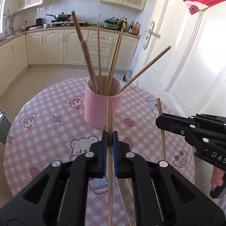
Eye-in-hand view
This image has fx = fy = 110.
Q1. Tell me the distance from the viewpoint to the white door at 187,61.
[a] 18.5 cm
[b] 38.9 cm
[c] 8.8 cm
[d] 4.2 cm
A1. [b]

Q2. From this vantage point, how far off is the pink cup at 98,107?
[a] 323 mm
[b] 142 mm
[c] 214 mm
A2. [c]

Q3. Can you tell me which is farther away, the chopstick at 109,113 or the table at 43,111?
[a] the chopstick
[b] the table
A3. [b]

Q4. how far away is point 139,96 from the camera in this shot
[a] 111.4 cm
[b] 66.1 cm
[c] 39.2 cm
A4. [c]

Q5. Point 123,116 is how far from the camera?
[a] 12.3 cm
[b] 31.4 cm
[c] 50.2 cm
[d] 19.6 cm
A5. [b]

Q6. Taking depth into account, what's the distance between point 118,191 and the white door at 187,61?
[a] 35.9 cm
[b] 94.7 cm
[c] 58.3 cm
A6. [c]

